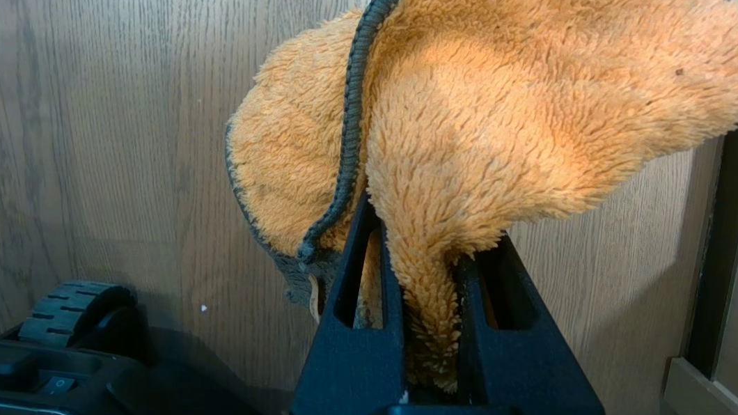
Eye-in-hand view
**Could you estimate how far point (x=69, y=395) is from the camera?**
13.3 inches

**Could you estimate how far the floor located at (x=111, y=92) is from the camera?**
20.4 inches

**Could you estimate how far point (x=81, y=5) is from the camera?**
19.7 inches

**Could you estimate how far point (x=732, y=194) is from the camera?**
18.9 inches

